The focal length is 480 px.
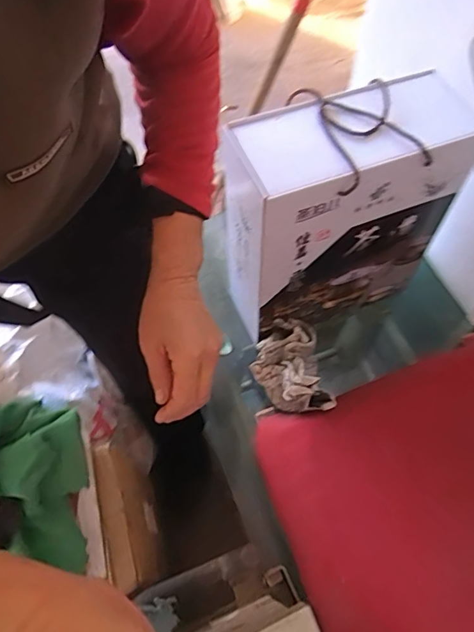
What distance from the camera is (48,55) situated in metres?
0.22

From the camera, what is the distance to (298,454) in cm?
66.8

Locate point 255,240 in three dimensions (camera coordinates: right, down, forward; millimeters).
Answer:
(23, -95, 594)

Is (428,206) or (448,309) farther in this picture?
(448,309)

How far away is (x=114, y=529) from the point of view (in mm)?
677

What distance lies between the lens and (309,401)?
2.350ft

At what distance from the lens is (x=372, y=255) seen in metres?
0.70

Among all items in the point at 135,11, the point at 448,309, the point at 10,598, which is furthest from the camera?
the point at 448,309

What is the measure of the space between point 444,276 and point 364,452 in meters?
0.40

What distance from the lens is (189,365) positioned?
0.43m

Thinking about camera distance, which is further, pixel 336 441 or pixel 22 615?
pixel 336 441

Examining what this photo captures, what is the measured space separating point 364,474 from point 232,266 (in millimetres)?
361

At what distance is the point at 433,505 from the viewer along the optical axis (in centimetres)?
60.4

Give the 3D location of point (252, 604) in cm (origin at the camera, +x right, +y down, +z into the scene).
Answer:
(1.9, 33.6, 59.5)

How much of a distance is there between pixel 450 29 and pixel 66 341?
83.7 cm

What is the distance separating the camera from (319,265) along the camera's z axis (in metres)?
0.66

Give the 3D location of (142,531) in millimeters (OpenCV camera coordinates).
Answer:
(-130, 297, 706)

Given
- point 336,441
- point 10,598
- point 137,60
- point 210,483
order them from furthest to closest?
point 210,483
point 336,441
point 137,60
point 10,598

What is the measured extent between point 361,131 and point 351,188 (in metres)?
0.08

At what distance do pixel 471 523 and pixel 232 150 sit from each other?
1.711 ft

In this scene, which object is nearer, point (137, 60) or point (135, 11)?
point (135, 11)

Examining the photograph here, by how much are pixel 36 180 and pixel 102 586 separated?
27.9 centimetres

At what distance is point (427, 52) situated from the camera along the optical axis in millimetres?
713
